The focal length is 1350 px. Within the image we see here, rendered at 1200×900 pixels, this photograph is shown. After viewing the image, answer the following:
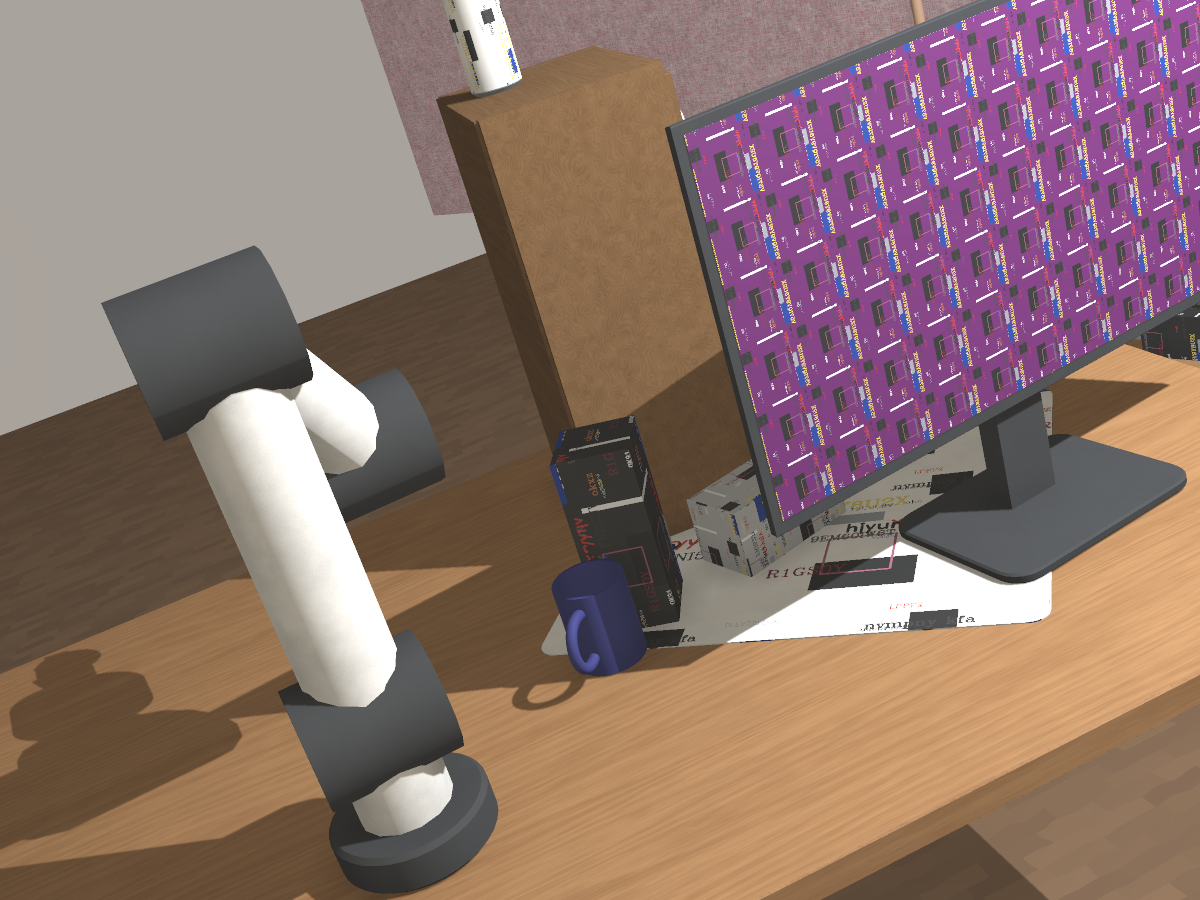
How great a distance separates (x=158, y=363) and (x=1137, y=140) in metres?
0.850

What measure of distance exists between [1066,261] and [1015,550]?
257 mm

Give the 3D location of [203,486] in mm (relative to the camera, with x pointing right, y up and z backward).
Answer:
(-1233, -113, -4192)

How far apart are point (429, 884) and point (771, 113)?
627mm

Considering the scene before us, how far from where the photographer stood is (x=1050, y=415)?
1.399 m

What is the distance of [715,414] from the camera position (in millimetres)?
1361

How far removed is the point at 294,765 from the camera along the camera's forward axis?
47.52 inches

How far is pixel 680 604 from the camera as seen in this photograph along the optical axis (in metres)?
1.263

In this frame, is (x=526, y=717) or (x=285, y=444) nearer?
(x=285, y=444)

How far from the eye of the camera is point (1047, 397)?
4.716 ft

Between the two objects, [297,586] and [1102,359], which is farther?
[1102,359]

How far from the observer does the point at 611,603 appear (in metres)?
1.169

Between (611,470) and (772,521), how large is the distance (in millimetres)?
161

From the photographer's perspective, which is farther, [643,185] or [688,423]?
[688,423]

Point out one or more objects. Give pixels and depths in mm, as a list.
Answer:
- box (619,512): 1197 mm
- monitor (954,261): 1118 mm

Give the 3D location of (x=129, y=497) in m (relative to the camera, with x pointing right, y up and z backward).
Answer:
(-1.498, -0.151, -4.292)

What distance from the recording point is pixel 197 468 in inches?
171.66

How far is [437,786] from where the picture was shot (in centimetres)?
102.4
